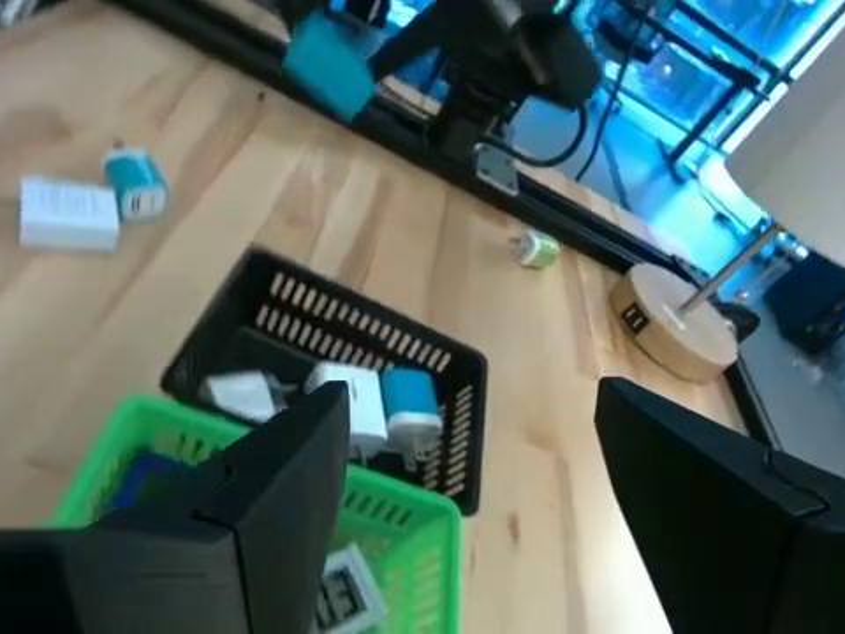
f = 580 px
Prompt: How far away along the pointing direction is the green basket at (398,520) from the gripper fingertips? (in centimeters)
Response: 12 cm.

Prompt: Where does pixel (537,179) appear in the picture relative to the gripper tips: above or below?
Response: Above.

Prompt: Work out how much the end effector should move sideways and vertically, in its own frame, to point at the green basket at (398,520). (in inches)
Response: 1 in to the left, then 5 in down.

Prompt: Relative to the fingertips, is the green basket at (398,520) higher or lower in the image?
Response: Lower.

